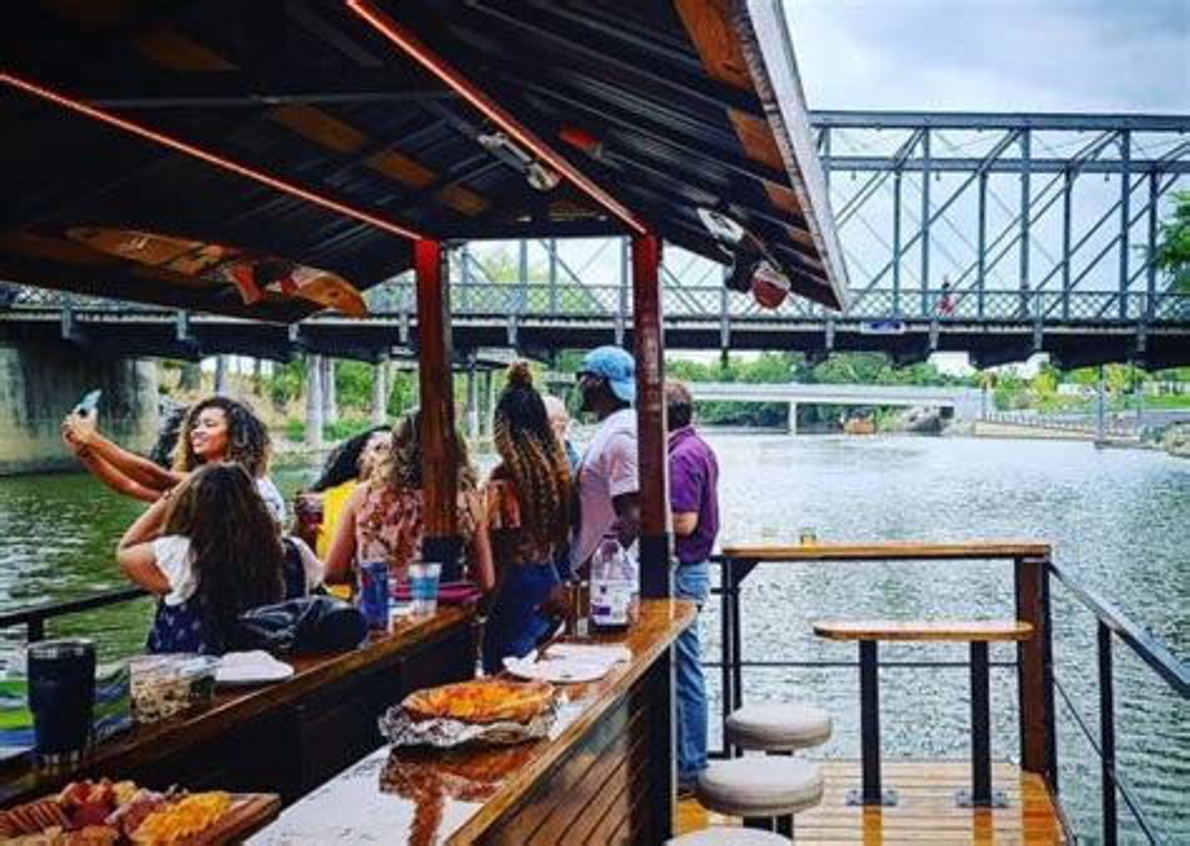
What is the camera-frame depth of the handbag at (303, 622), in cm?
321.9
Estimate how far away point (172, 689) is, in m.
2.59
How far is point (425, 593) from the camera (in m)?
3.91
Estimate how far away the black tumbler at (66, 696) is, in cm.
220.3
